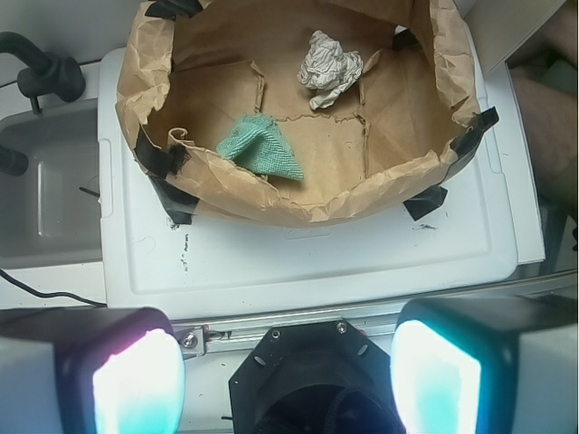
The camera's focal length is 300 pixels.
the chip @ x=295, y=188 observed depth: no chip in this image
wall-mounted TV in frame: no
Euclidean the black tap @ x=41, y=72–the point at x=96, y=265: 20.9 cm
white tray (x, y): x=298, y=257
